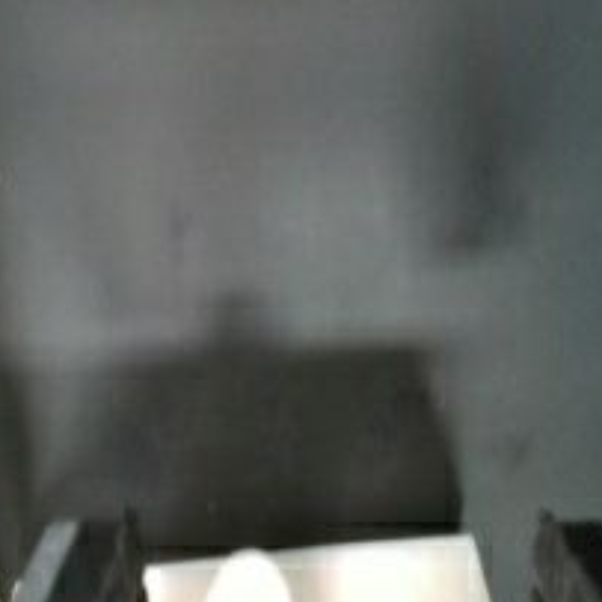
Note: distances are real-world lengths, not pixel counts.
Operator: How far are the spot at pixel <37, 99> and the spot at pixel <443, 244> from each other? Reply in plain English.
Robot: That's roughly 7.7 cm.
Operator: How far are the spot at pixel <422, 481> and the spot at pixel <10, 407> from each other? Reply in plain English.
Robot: That's roughly 9.3 cm.
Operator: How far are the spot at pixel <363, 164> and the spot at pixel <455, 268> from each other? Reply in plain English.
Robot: That's roughly 2.5 cm.
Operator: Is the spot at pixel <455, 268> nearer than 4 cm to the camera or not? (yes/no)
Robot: No.
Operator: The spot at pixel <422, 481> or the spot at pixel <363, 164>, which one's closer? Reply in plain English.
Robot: The spot at pixel <363, 164> is closer.
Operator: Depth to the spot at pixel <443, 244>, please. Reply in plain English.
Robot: Its depth is about 9.6 cm.
